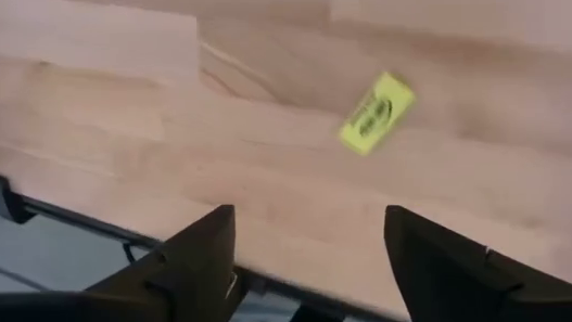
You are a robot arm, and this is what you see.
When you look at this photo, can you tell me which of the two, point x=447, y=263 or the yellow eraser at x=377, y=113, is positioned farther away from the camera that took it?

The yellow eraser at x=377, y=113

